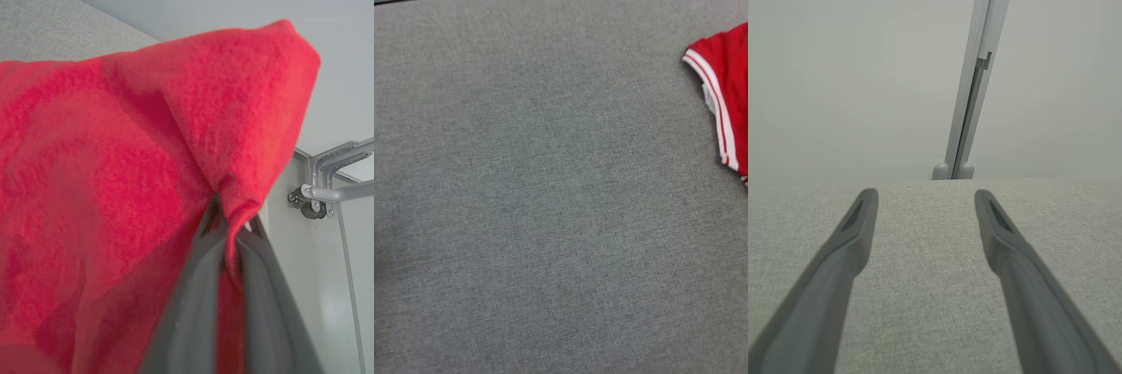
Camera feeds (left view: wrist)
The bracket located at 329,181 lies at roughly 30 inches from the camera.
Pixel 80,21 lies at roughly 9 inches from the camera.
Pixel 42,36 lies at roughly 8 inches from the camera.
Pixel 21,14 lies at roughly 8 inches from the camera.
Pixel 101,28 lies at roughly 9 inches from the camera.
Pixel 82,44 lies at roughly 9 inches from the camera.
